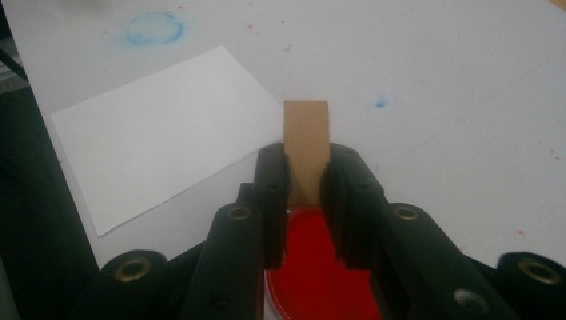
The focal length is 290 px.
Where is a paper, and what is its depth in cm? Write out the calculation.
Pixel: (152, 136)
Endpoints: (75, 175), (271, 96)
Apparent size = √((271 - 75)² + (175 - 96)²) = 211 px
Real size ≈ 14.6 cm
Depth = focal length × real size / apparent size = 290 × 14.6 / 211 = 20.1 cm
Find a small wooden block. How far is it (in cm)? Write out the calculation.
Pixel: (307, 134)
Endpoints: (307, 102), (307, 204)
Apparent size = 204 - 102 = 102 px
Real size ≈ 3.4 cm
Depth = focal length × real size / apparent size = 290 × 3.4 / 102 = 9.7 cm
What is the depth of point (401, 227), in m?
0.07
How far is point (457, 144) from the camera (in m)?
0.22
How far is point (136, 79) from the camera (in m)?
0.23
